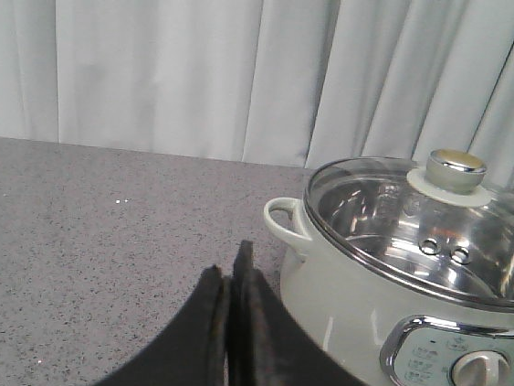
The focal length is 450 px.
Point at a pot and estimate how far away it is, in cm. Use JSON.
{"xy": [405, 273], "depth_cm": 31.7}
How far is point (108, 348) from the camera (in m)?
0.40
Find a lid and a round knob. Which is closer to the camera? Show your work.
Lid: pixel (367, 214), depth ≈ 47.7 cm
Round knob: pixel (478, 372), depth ≈ 31.7 cm
Compare the depths: 31.7 < 47.7
Closer to the camera: round knob
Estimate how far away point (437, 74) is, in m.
0.75
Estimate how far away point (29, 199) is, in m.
0.60
